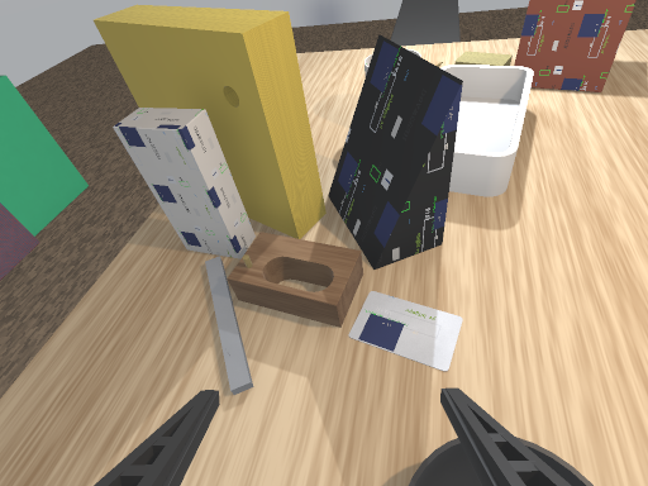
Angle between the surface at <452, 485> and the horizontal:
42 deg
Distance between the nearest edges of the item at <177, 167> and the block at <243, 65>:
2.1 centimeters
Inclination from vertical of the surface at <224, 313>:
90 deg
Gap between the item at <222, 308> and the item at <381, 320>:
8.9 centimeters
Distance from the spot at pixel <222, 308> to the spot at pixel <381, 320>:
15.1 centimeters
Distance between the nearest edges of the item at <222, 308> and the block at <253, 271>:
0.6 centimeters
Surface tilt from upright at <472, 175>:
0 deg
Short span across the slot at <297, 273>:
3.2 centimeters
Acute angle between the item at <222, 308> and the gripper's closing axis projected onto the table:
69 deg
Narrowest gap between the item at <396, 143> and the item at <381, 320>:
2.7 centimeters
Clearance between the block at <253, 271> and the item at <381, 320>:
0.9 centimeters
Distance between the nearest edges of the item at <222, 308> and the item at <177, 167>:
0.7 centimeters
